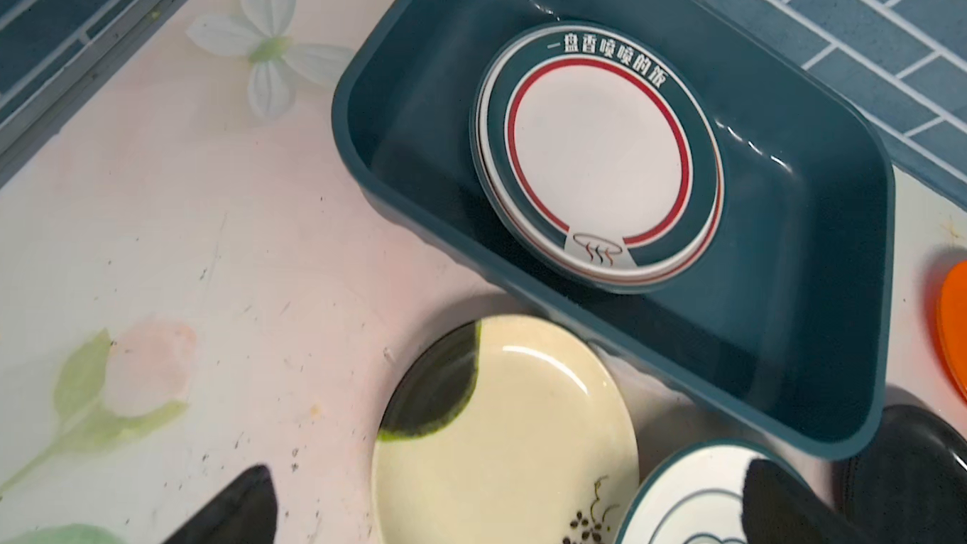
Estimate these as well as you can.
Query: Determine if the cream plate at (504, 447) sits right or left of the black plate at (920, 497) in the picture.
Result: Left
Query: Is the dark teal plastic bin at (764, 332) narrow enough for gripper fingers that max out at 0.8 m? Write 1 for yes and 0 for no.
Result: 1
Query: The cream plate at (504, 447) is where the dark teal plastic bin at (764, 332) has to end up. Which way does it move, left or right?
Result: Left
Query: the move from the teal-rimmed white plate at (593, 139) to the cream plate at (504, 447) in camera left/right, up/down, forward/back? Answer in m.
Result: Left by 0.064 m, down by 0.174 m and back by 0.070 m
Query: To get to the cream plate at (504, 447), does the dark teal plastic bin at (764, 332) need to travel up or down in the frame?
Result: Down
Query: Is the teal-rimmed white plate at (593, 139) down or up from the black plate at (920, 497) as it appears in the image?
Result: Up
